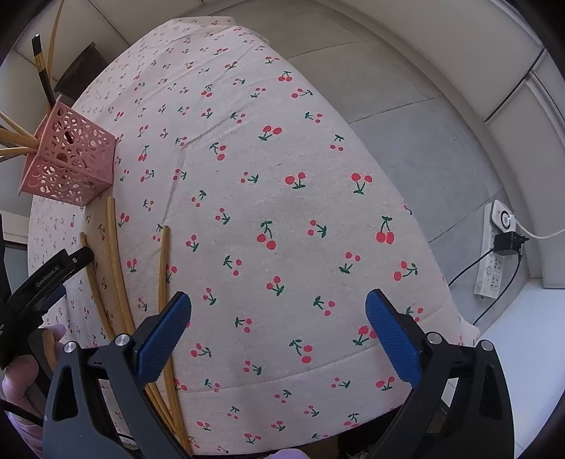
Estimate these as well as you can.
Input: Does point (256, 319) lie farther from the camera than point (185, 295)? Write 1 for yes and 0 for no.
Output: 1
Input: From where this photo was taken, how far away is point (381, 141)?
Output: 396 mm
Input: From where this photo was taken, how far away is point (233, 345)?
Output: 132 mm
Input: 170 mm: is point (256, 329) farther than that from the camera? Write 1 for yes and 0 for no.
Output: 0
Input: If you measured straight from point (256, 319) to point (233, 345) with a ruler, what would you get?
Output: 26 mm
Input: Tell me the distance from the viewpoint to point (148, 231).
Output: 157 mm
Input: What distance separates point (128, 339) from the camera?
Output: 63 mm
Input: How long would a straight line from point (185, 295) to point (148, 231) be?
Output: 86 mm
